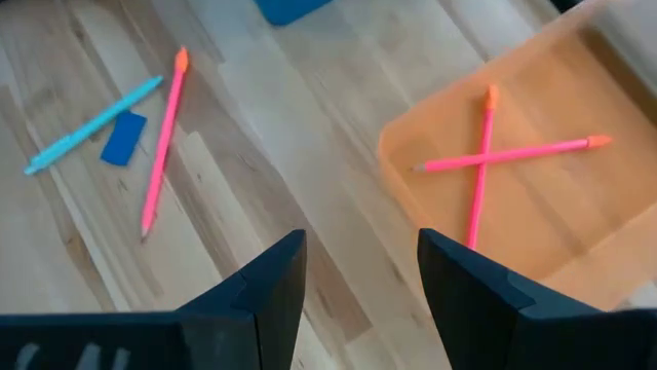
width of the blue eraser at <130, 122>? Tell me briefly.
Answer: I'd put it at 24 mm.
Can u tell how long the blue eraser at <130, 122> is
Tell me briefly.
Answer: 50 mm, roughly.
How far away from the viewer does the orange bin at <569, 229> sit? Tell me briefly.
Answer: 294 mm from the camera.
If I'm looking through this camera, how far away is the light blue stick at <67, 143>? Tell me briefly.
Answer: The depth is 300 mm.
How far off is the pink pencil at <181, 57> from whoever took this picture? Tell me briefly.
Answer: The depth is 314 mm.
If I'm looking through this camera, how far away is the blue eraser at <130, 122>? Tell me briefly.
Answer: Looks like 306 mm.
